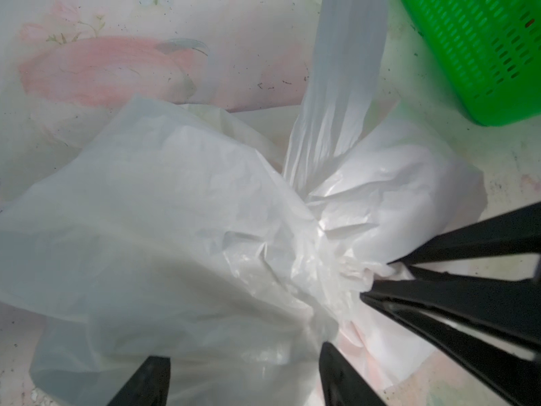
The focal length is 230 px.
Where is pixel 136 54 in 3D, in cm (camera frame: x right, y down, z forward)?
(-14.1, -14.4, 23.2)

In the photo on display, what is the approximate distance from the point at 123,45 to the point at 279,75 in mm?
168

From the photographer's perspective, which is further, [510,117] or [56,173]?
[510,117]

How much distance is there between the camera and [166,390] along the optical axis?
7.4cm

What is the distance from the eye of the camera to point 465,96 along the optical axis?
308 millimetres

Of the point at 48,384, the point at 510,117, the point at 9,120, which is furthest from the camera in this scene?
the point at 510,117

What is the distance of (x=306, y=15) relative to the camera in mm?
299

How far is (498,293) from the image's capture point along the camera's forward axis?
86 mm

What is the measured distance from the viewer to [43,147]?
0.616ft

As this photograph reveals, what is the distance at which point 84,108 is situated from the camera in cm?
20.6

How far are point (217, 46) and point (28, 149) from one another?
21.0 cm

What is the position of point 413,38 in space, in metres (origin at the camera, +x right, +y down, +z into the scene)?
(0.179, -0.195, 0.334)

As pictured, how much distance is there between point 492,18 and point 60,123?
437 mm

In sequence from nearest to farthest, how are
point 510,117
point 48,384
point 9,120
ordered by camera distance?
1. point 48,384
2. point 9,120
3. point 510,117

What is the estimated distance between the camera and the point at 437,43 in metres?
0.316

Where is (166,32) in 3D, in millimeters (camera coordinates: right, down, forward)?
(-114, -171, 247)

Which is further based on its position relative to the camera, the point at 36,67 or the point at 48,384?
the point at 36,67

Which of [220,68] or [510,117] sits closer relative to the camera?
[220,68]

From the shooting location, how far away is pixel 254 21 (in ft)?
0.913

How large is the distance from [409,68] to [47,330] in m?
0.460

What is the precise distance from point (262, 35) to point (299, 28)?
0.154ft

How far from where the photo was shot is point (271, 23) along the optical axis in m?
0.283

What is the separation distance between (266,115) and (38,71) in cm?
22.6
